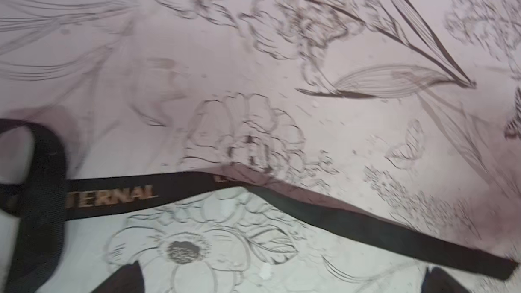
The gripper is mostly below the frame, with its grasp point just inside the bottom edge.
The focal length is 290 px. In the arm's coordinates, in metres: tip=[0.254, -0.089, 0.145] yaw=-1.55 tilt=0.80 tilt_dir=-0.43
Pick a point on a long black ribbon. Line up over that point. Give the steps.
Long black ribbon: at (330, 215)
Going straight down, the gripper lands at: (201, 234)
Error right in the picture ~ 0.114 m
Error up in the picture ~ 0.010 m
Picture right, in the arm's axes = (cos(yaw), sin(yaw)) = (cos(-1.55), sin(-1.55)) = (0.021, -1.000)
Picture up, in the arm's axes = (-sin(yaw), cos(yaw)) = (1.000, 0.021)
Move = error right * picture right + error up * picture up = 0.114 * (0.021, -1.000) + 0.010 * (1.000, 0.021) = (0.012, -0.114) m
Goal = tip + move = (0.254, -0.089) + (0.012, -0.114) = (0.266, -0.203) m
Distance to move = sqrt(0.012**2 + (-0.114)**2) = 0.115 m
Lined up before the move (within 0.02 m)? 0.115 >= 0.02, so no
